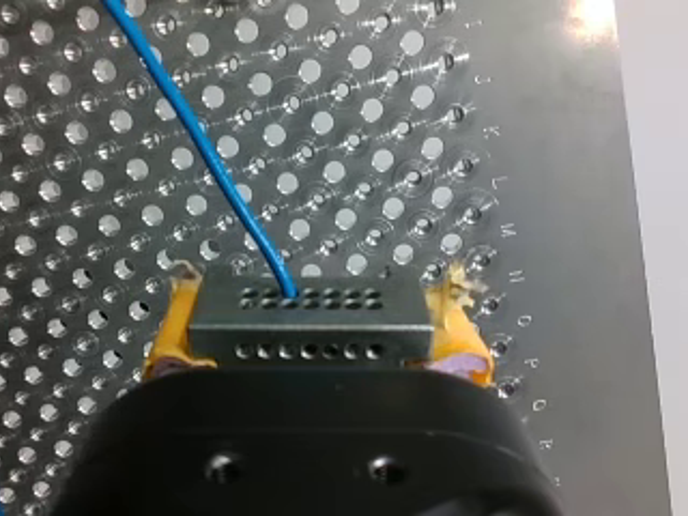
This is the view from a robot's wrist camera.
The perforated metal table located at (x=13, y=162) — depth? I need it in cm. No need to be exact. ~27 cm
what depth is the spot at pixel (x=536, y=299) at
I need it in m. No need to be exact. ~0.27 m
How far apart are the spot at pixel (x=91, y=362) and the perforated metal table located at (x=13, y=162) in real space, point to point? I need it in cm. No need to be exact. ~10 cm
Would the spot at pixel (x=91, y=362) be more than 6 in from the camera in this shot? Yes
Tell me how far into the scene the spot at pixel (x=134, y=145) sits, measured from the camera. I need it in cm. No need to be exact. ~26 cm
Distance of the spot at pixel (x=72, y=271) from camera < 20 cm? No
